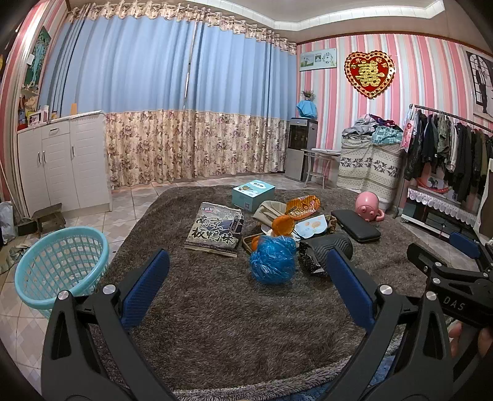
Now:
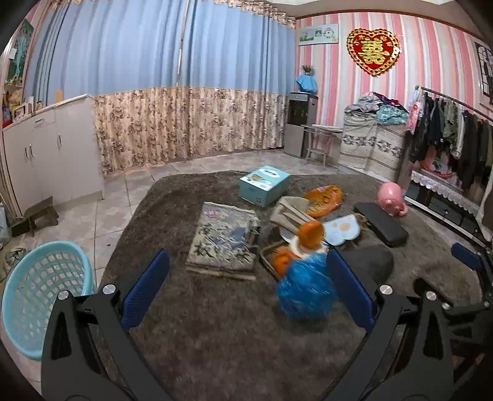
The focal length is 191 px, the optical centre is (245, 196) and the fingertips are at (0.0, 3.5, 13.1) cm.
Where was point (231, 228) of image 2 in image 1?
[221, 220]
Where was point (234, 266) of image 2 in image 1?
[221, 245]
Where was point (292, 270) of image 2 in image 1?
[261, 243]
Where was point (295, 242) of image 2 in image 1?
[270, 232]
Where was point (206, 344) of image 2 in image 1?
[193, 295]
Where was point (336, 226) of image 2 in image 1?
[309, 224]
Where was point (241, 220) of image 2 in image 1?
[230, 215]
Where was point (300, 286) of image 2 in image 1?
[266, 254]
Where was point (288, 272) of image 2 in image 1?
[258, 245]
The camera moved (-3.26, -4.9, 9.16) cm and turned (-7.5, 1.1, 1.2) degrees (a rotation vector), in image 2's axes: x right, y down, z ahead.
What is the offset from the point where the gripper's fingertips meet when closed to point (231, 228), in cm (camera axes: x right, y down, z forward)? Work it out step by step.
Same point in image 1: (221, 220)
Lens distortion: small
Without the rotation = (221, 220) rotated by (7.5, -1.1, -1.2) degrees = (218, 195)
Disparity in y = 195 − 228 = -33 px
Pixels from centre = 195 − 196 = -1 px
Depth = (focal length × move down − pixels from centre × move ahead) / disparity = (191 × (-4.9) − (-1) × 9.16) / (-33) = (-935.9 − (-9.16)) / (-33) = -926.74 / (-33) = 28.1 cm
Right of the camera = (x − centre x) × depth / focal length = (231 − 245) × 28.1 / 191 = -2.1 cm
Down from the camera = (y − centre y) × depth / focal length = (228 − 196) × 28.1 / 191 = 4.7 cm
Offset = (right, down, depth) − fingertips = (-2.1, 4.7, 28.1) − (0.0, 3.5, 13.1) = (-2.1, 1.2, 15.0) cm
Would closing now pinch that exact spot? no
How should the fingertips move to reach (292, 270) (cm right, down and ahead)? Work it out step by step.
Same point in image 1: (261, 243)
Lens distortion: too large to triangulate
Depth ≈ 19.7 cm
Right of the camera ≈ 5.3 cm
Down from the camera ≈ 8.2 cm
Offset = (right, down, depth) − fingertips = (5.3, 8.2, 19.7) − (0.0, 3.5, 13.1) = (5.3, 4.7, 6.6) cm
Would closing now pinch that exact spot? no
